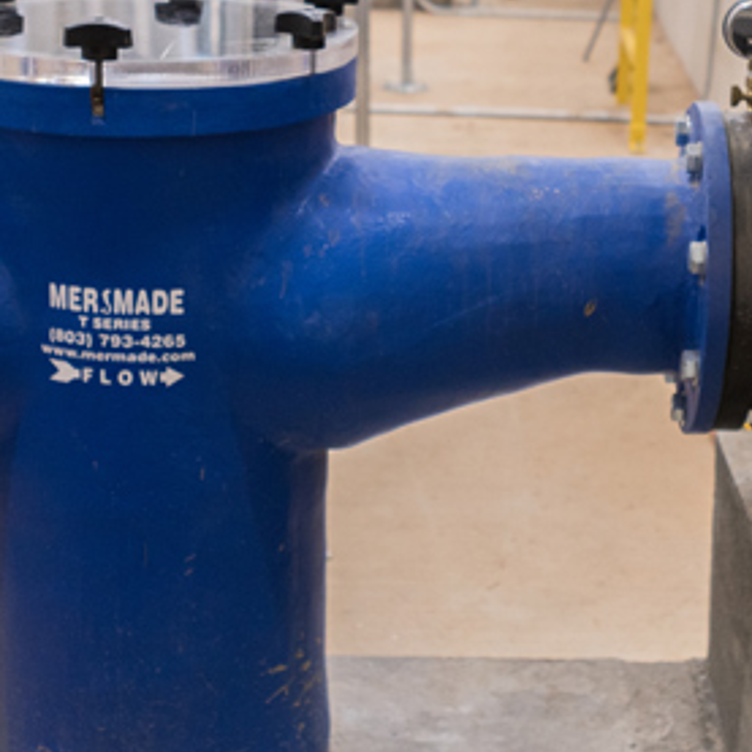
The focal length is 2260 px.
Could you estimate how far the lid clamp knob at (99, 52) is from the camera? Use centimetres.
273.0
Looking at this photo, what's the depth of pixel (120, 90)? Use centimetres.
275.7
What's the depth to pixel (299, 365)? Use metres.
2.849
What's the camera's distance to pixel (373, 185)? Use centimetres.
289.8
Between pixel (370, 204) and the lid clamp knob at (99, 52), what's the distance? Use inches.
15.3
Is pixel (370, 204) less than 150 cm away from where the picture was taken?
No.
